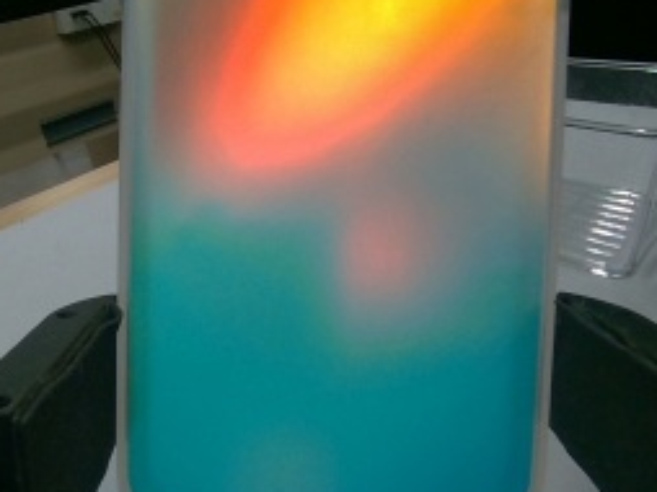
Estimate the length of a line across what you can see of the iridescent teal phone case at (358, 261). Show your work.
Real size ≈ 7.1 cm
Edge pixels: (122, 261), (549, 261)
Apparent size = 549 − 122 = 427 px
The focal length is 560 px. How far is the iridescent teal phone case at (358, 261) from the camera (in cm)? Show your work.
Distance = focal length × real size / apparent size = 560 × 7.1 / 427 = 9.3 cm
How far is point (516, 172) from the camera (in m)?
0.092
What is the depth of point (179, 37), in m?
0.090
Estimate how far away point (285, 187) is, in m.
0.092
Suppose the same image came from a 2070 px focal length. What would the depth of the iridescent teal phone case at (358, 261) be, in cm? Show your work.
Distance = focal length × real size / apparent size = 2070 × 7.1 / 427 = 34.4 cm
